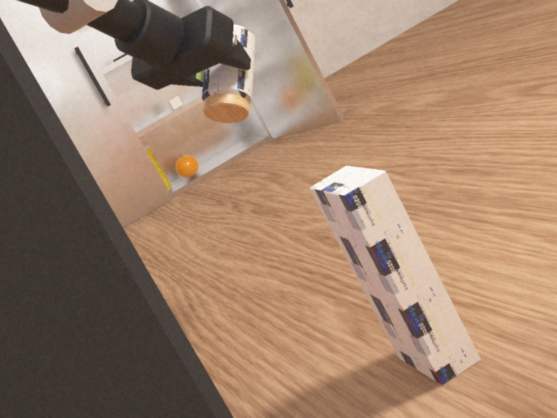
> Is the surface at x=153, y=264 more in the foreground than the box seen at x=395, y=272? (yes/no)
no
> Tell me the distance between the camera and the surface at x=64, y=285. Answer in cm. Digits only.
34.4
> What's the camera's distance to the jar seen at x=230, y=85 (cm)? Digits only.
104.9
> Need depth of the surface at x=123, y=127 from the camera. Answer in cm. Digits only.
225.1
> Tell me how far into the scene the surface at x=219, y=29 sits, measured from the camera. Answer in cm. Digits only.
98.5
